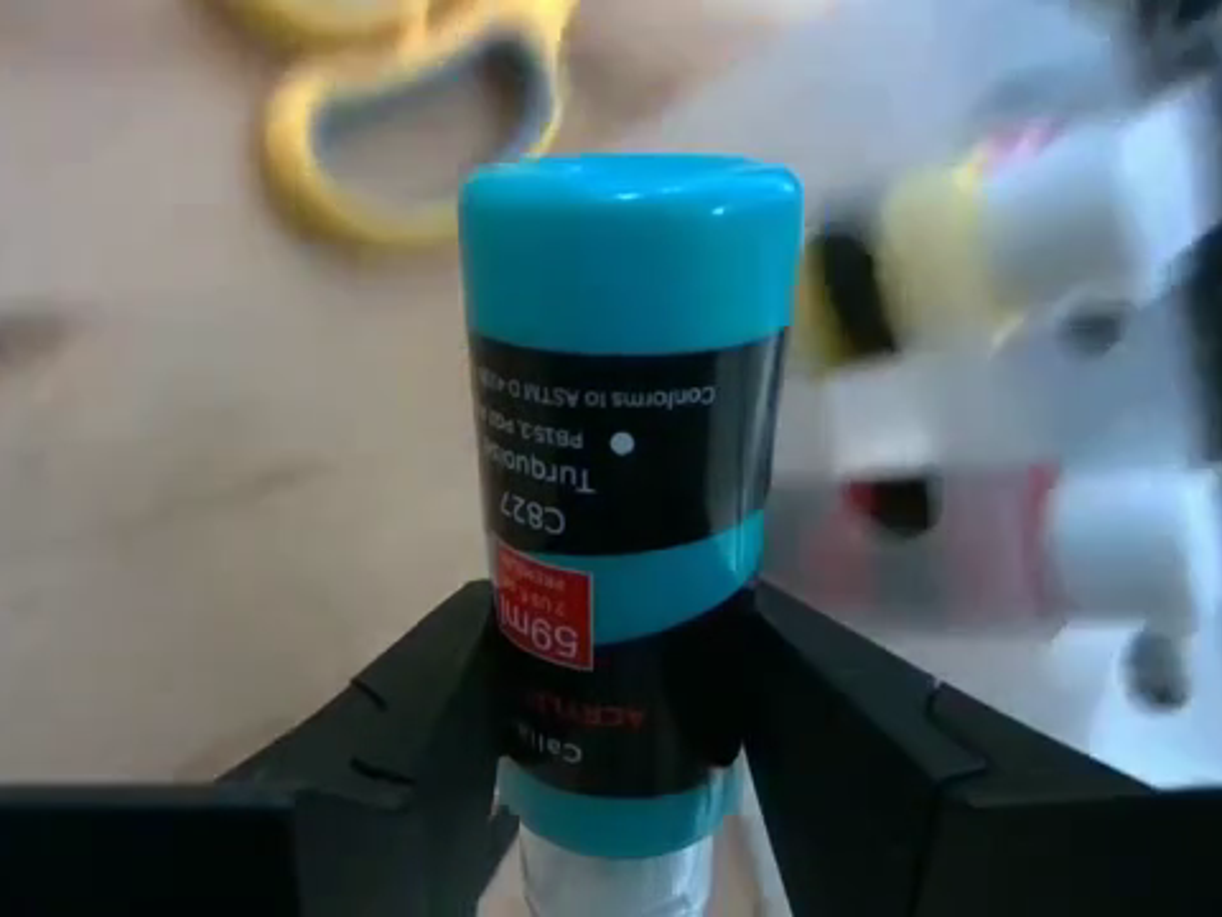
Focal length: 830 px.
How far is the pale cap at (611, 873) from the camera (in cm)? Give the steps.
Physical size ≈ 2.4 cm
Opposite edges: (525, 873), (711, 873)
Size in pixels = 711 - 525 = 186 px
Distance from the camera = focal length * physical size / size in pixels = 830 * 2.4 / 186 = 10.7 cm
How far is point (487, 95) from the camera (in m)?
0.173
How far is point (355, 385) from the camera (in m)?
0.149
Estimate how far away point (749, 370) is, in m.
0.083
